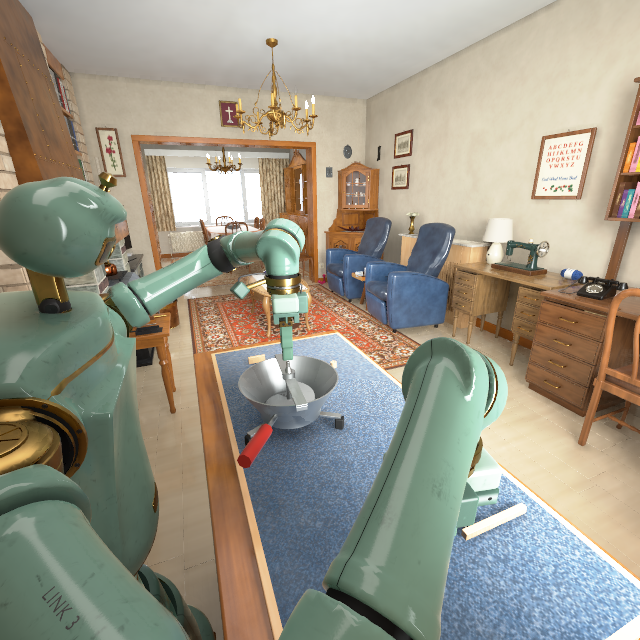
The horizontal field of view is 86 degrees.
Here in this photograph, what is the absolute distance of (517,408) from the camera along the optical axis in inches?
92.88

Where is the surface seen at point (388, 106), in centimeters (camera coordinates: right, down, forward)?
(96.1, -299.4, 475.7)

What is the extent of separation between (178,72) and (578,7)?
390.8 cm

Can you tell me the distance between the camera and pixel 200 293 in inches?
210.39

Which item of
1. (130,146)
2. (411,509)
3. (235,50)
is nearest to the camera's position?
(411,509)

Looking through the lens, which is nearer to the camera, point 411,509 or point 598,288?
point 411,509

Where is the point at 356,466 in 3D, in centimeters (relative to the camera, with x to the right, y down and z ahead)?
(6.7, 27.0, 62.5)

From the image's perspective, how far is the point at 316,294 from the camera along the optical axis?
16.923ft

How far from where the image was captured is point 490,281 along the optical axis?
319.3cm

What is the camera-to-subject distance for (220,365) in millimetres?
1011

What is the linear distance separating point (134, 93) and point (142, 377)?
3.625 m

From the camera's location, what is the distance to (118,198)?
4.460 metres

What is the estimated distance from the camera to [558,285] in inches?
98.59

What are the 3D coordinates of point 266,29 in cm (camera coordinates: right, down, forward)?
(-47.3, -256.7, 299.8)

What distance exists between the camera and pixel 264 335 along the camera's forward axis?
12.024 ft

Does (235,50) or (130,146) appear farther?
(130,146)

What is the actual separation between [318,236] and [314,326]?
228.4 cm

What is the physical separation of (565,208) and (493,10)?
1.708m

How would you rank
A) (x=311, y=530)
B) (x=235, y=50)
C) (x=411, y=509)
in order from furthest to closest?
(x=235, y=50) > (x=311, y=530) > (x=411, y=509)

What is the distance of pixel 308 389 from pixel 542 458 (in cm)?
183.4

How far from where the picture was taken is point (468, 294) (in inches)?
126.86

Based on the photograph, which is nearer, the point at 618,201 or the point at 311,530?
the point at 311,530

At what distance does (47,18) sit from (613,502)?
5.046 m
